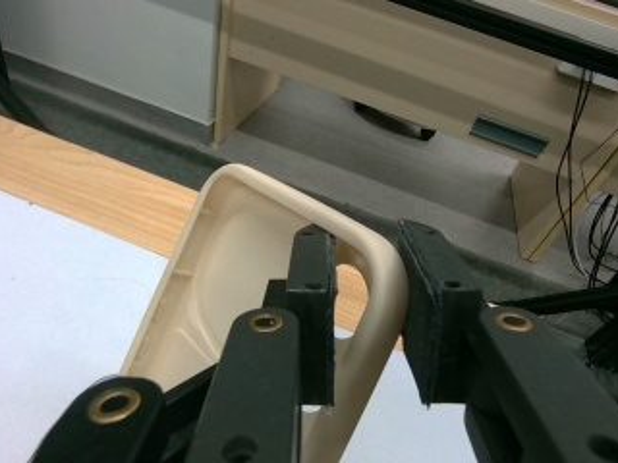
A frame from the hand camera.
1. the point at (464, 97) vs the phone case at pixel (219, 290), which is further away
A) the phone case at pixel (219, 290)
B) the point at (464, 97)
B) the point at (464, 97)
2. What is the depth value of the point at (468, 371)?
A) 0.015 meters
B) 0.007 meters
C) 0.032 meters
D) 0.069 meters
D) 0.069 meters
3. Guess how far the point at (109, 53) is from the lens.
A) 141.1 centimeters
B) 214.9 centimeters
A) 141.1 centimeters
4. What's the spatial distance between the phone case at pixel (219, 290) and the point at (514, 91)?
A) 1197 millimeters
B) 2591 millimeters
A) 1197 millimeters
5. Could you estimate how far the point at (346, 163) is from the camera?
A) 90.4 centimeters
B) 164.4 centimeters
B) 164.4 centimeters
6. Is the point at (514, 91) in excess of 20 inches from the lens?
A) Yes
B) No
A) Yes
